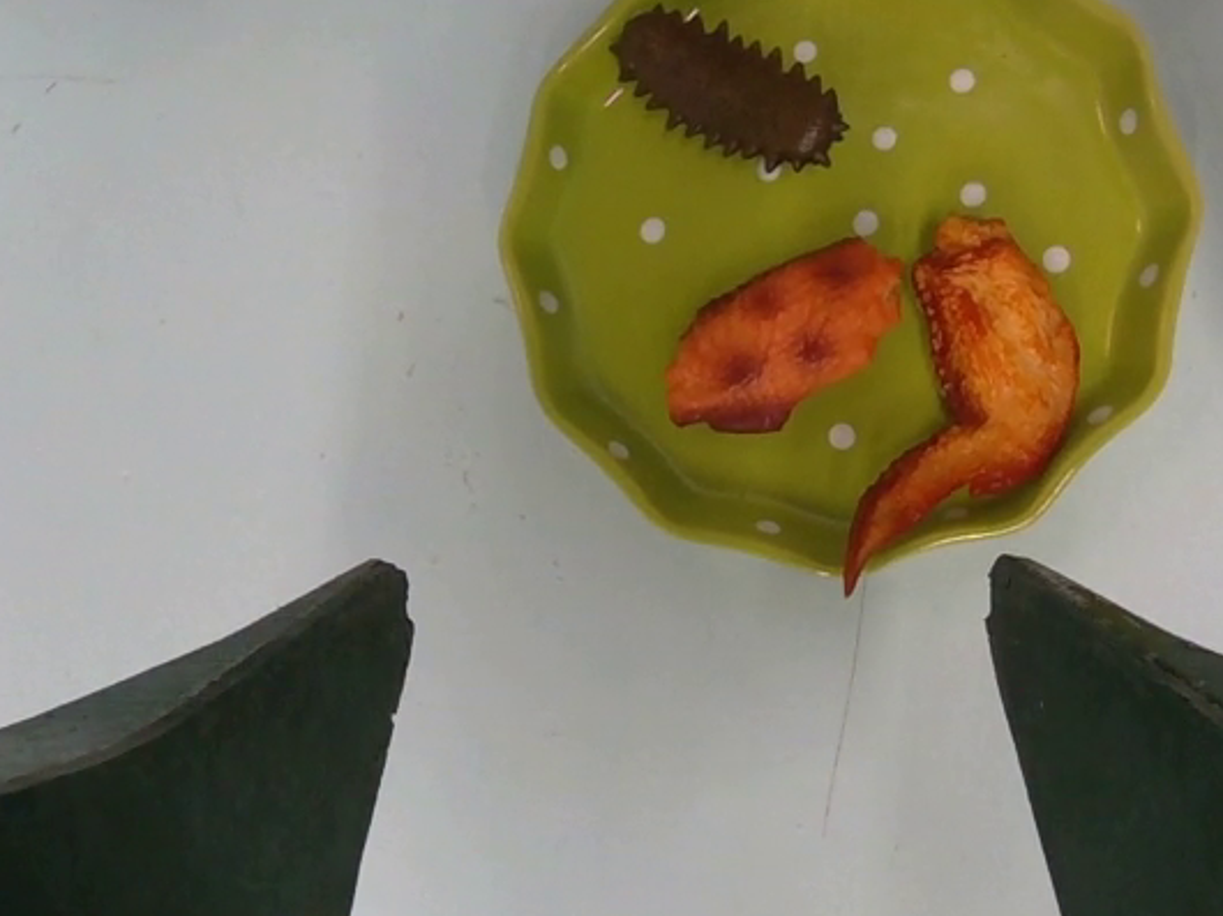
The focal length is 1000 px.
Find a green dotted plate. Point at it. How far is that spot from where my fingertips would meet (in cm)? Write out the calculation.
Where the fingertips would meet: at (697, 585), depth ≈ 14.9 cm
Green dotted plate: at (988, 72), depth ≈ 28.9 cm
Ahead = object depth - fingertip depth = 28.9 - 14.9 = 14.0 cm
Right of the fingertips ≈ 8.5 cm
Down from the fingertips ≈ -13.4 cm
Straight-line distance = √(ahead² + right² + down²) = √(14.0² + 8.5² + (-13.4)²) = 21.2 cm
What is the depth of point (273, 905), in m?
0.10
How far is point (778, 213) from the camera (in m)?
0.30
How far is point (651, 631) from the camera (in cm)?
30.6
